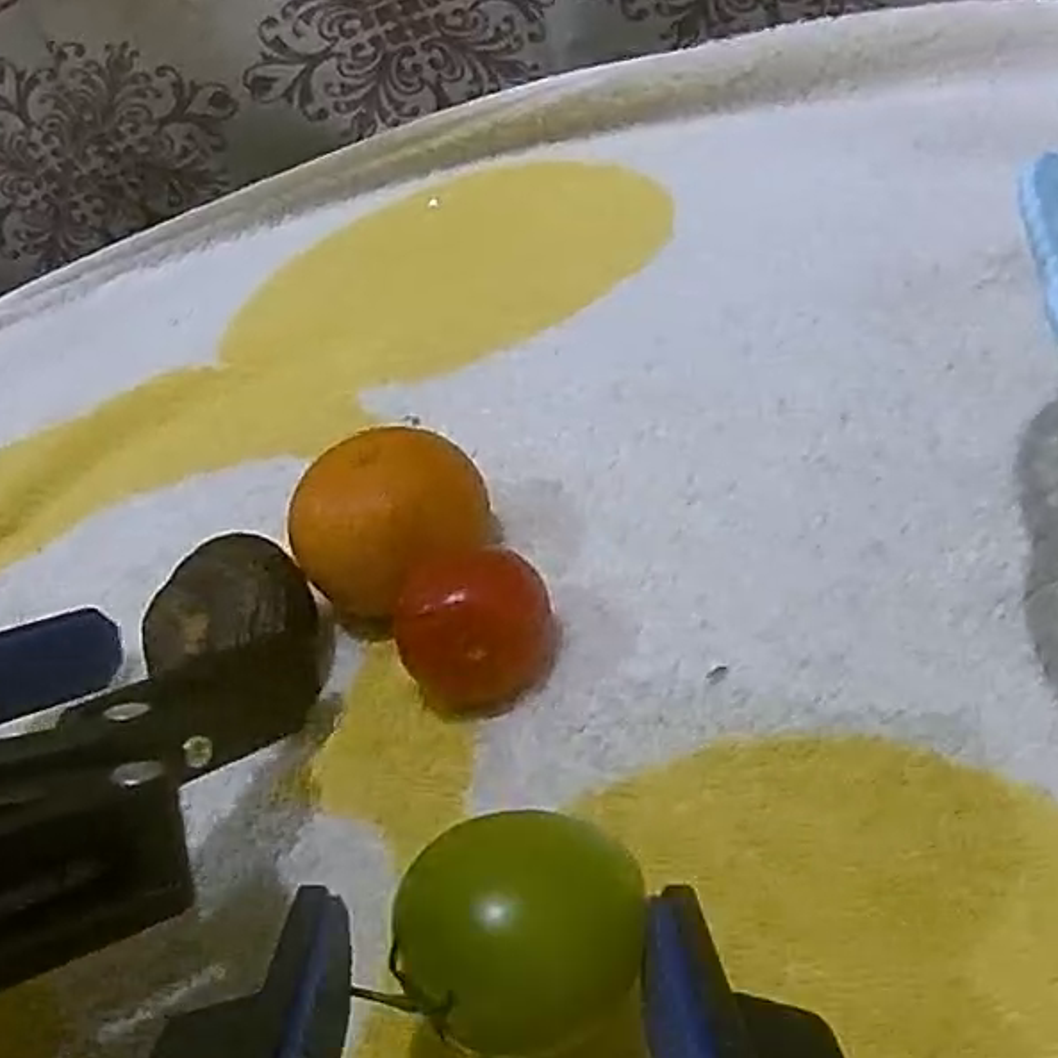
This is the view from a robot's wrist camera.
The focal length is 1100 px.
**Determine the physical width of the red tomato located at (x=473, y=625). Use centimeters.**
I'd estimate 2.7 centimeters.

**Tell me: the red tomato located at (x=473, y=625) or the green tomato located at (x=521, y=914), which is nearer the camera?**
That's the green tomato.

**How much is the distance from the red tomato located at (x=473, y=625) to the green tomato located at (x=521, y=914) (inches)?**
Estimated: 3.0 inches.

